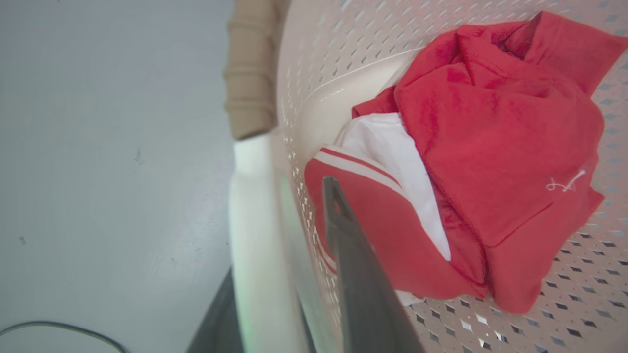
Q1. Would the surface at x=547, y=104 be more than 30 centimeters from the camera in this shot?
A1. no

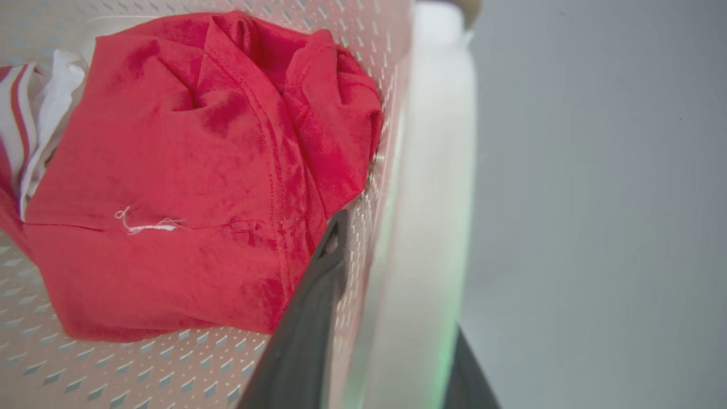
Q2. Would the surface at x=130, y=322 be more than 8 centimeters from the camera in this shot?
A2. yes

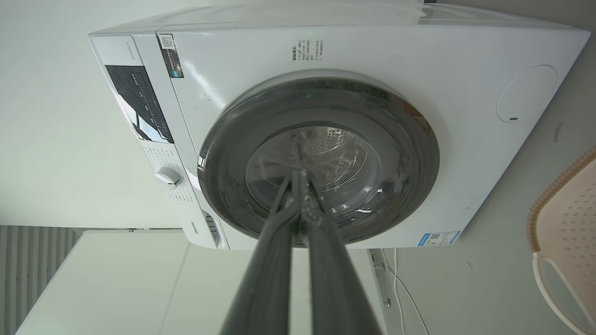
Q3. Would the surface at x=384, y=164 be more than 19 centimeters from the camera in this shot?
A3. yes

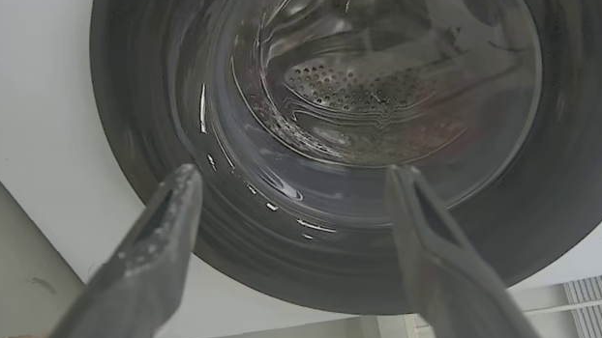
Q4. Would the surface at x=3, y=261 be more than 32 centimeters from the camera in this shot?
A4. yes

